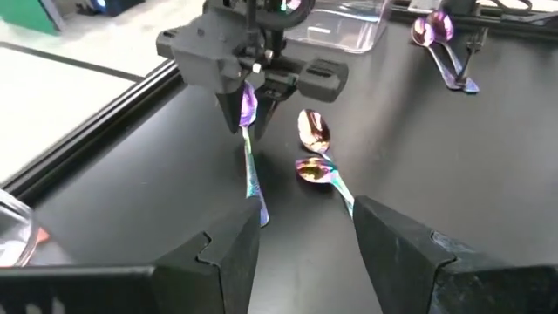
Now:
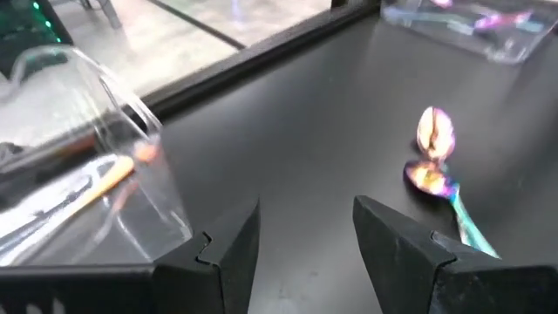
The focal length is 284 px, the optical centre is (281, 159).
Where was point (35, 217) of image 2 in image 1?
out of view
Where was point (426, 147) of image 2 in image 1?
[310, 144]
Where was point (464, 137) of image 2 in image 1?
[338, 126]
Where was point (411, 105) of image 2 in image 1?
[292, 108]
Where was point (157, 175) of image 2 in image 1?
[56, 254]
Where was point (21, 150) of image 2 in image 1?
out of view
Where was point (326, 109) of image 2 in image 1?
[218, 133]
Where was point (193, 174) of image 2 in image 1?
[97, 238]
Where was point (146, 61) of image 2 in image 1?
[26, 117]
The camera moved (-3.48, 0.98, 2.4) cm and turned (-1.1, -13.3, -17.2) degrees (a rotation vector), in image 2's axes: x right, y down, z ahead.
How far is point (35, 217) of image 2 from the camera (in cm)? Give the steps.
Same point in image 1: out of view, so can't triangulate
Estimated depth ≈ 22.1 cm
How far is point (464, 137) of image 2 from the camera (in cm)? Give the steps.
Same point in image 1: (338, 126)
Lens distortion: small
Without the rotation = (338, 126) rotated by (1.1, 13.3, 17.2) degrees = (419, 148)
Parallax in x = 419 - 464 = -45 px
Pixels from centre = 419 - 281 = 138 px
Depth = (focal length × move right - pixels from centre × move ahead) / parallax = (284 × (-3.48) - 138 × 2.4) / (-45) = (-988.32 - 331.2) / (-45) = -1319.52 / (-45) = 29.3 cm
